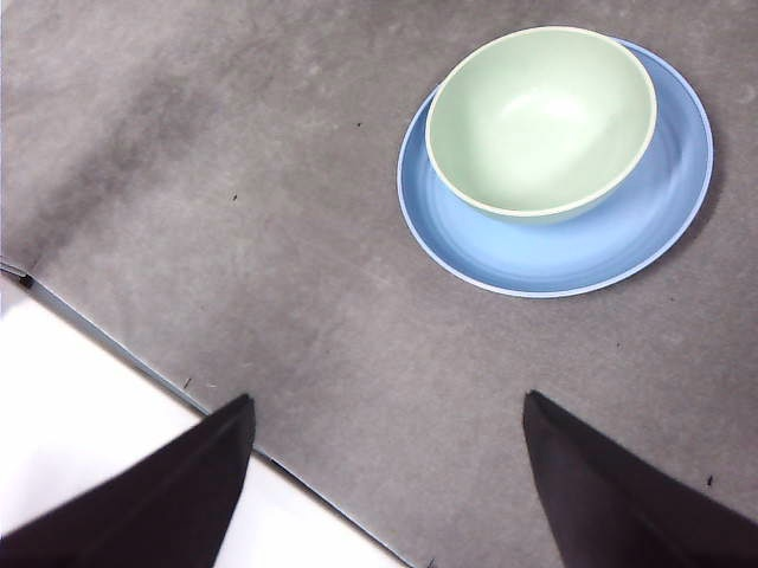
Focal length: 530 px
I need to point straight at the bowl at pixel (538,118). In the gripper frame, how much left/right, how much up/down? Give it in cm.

right 10.8 cm, then up 4.2 cm

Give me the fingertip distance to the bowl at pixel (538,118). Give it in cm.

32.1 cm

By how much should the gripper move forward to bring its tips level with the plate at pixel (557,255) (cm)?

23.1 cm

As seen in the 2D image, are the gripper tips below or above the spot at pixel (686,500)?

above

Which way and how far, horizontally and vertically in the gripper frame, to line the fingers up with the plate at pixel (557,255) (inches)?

right 4.4 in, then down 1.5 in

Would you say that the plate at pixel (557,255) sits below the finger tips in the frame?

no

